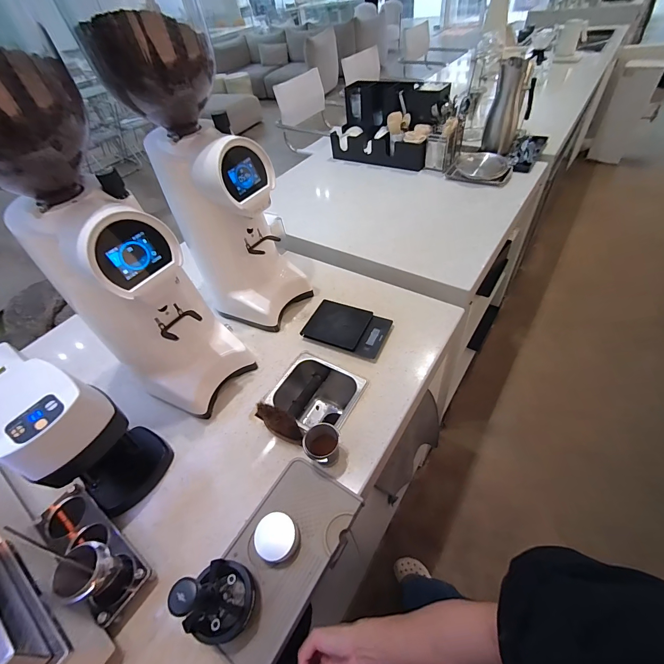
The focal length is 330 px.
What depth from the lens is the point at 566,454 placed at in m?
1.249

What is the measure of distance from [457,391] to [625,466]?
61.3 cm

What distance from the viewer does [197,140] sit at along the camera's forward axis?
1.927 feet

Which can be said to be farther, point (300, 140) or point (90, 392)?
point (300, 140)

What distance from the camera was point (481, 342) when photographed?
4.884ft

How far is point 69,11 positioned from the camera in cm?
141.7

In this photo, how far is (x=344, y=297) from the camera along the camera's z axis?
0.838m

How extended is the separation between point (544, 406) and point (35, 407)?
1.559m

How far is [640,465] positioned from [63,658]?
1613 millimetres

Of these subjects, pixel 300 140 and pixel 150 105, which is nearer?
pixel 150 105

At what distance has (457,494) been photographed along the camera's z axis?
116.6cm

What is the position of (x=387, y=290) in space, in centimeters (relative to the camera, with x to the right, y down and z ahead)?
(14.2, -10.7, 83.6)

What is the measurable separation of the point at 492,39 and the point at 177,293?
1.377 meters

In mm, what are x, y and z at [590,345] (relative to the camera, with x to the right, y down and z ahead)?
(1104, 56, 1395)

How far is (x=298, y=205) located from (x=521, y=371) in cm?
117.9

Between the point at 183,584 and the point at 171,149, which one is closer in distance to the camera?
the point at 183,584

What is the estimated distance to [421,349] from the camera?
0.712 metres

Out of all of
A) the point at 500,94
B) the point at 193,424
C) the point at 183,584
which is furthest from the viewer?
the point at 500,94

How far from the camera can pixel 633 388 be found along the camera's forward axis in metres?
1.274

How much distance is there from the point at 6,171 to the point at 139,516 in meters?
0.539

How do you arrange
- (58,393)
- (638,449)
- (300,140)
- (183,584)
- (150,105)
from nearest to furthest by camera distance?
(183,584) → (58,393) → (150,105) → (638,449) → (300,140)

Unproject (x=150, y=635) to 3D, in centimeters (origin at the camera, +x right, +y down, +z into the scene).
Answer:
(-25.2, 42.3, 45.5)

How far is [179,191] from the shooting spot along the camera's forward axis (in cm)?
63.8
